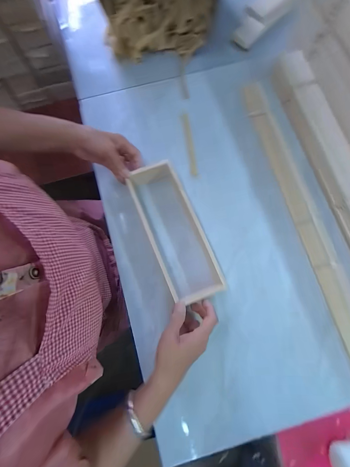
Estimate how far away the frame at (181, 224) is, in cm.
44.3
